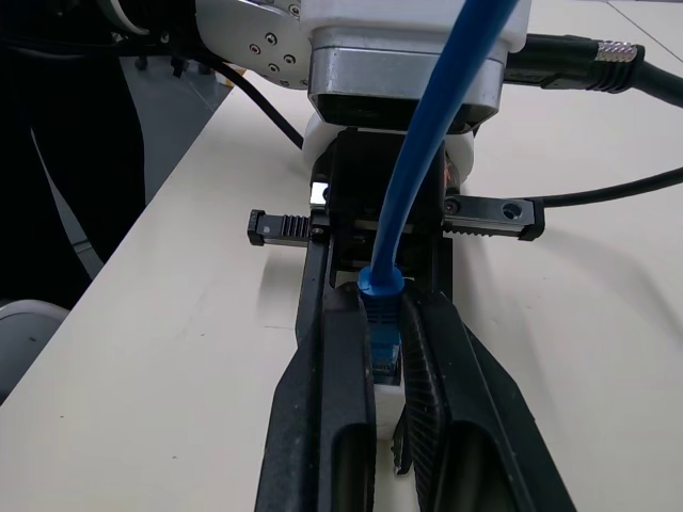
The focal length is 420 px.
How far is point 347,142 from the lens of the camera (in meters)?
0.131

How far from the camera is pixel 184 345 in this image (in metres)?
0.165

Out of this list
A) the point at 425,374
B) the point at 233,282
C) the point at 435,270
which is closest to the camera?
the point at 425,374

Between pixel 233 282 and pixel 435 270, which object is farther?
pixel 233 282

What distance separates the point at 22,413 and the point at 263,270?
0.101 m

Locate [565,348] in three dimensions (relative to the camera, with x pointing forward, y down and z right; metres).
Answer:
(0.167, 0.037, 0.091)

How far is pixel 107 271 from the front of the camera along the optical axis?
0.186 m

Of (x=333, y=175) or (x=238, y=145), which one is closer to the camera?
(x=333, y=175)

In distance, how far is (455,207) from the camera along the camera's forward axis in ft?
0.454

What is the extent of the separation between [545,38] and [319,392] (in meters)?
0.097

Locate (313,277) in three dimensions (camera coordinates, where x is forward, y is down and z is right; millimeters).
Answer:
(127, 7, -7)

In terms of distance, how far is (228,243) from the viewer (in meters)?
0.202

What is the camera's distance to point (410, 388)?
0.248 ft

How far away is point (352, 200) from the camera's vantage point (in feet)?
0.418

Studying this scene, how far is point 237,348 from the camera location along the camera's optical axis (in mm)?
165

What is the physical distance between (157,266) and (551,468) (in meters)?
0.176

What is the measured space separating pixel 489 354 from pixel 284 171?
0.189 metres

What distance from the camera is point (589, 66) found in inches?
3.97

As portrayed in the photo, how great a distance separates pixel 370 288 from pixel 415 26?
53 millimetres

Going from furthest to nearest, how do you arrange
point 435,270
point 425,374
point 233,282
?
point 233,282 → point 435,270 → point 425,374

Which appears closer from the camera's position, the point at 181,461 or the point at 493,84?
the point at 493,84

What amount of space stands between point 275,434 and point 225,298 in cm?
12.7

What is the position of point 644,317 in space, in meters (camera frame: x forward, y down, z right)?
(0.177, 0.026, 0.131)
